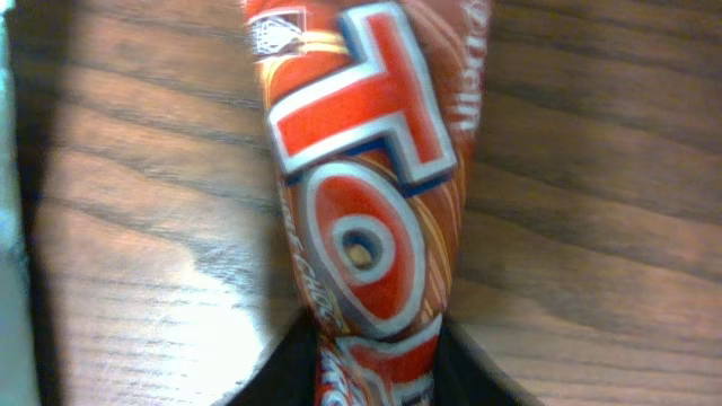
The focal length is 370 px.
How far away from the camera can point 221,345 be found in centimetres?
9.9

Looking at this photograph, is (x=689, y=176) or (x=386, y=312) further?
(x=689, y=176)

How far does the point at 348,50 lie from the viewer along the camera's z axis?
2.52 inches

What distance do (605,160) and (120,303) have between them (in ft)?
0.43

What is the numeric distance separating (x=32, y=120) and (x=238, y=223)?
0.185 ft

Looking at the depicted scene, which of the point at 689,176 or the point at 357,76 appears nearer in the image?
the point at 357,76

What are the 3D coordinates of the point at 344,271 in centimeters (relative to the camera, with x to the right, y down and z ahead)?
(-0.2, 1.3, 7.0)

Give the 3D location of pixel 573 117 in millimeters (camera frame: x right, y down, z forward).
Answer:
(53, -21, 90)

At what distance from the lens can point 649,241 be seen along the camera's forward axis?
0.10m

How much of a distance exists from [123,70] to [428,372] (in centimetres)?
9.7

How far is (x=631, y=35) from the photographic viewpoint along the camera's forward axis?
87mm

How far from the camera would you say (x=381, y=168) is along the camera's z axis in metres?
0.07

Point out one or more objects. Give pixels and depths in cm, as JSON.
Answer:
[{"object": "red snack packet", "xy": [367, 203], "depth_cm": 6.7}]

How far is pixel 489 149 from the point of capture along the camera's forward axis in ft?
0.30

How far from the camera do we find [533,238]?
95 millimetres

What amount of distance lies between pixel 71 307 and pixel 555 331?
5.14 inches

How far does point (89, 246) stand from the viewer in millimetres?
95

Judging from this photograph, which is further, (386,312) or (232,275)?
(232,275)
